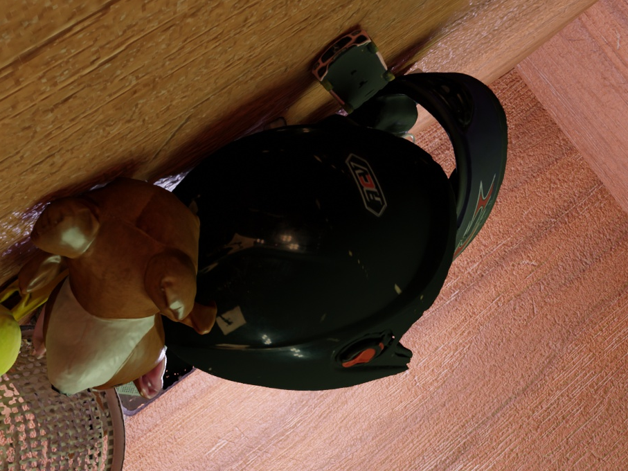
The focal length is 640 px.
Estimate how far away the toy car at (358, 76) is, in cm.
54.3
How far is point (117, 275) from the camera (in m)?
0.404
